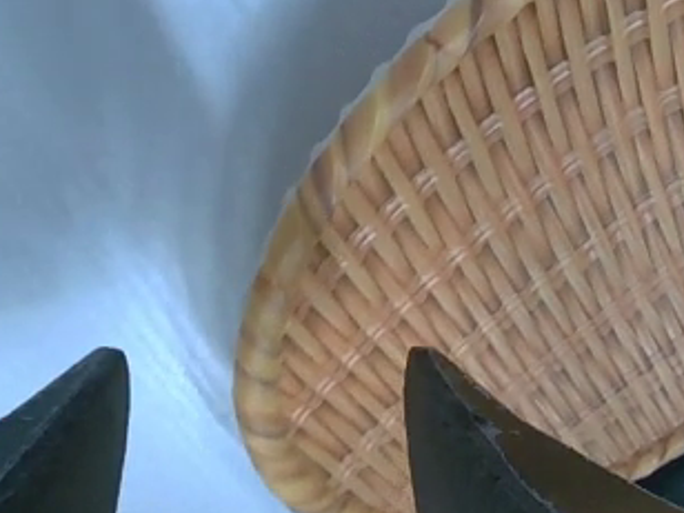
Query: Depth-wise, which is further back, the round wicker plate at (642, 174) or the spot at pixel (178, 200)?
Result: the round wicker plate at (642, 174)
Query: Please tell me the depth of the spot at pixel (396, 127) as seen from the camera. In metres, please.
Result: 0.14 metres
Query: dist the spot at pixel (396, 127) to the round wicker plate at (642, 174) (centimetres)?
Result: 8 centimetres
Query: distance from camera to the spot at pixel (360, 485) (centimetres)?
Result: 21 centimetres
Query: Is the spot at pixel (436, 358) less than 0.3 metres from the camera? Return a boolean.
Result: true
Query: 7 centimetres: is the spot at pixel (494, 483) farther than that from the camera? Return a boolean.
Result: true
